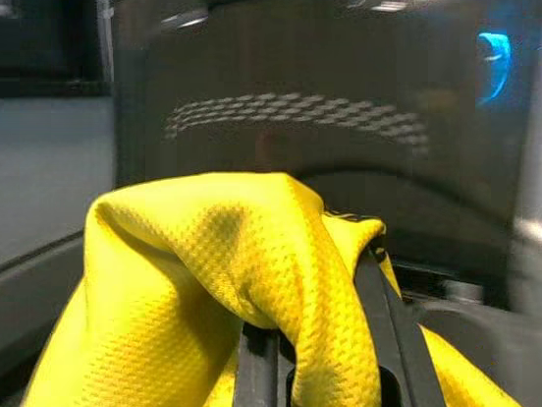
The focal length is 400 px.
What distance is the spot at x=406, y=88 from the camera at (centimeters)? Answer in JSON. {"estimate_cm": 27.5}
I need the actual distance from the spot at x=215, y=33 to the spot at x=406, y=88, not the on-screen one. Report lengths in centimeters. Answer in JSON. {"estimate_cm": 16.7}
Length of the straight line joining the spot at x=149, y=28 and the spot at x=271, y=184 (centimeters)? Answer in JSON. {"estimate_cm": 35.7}
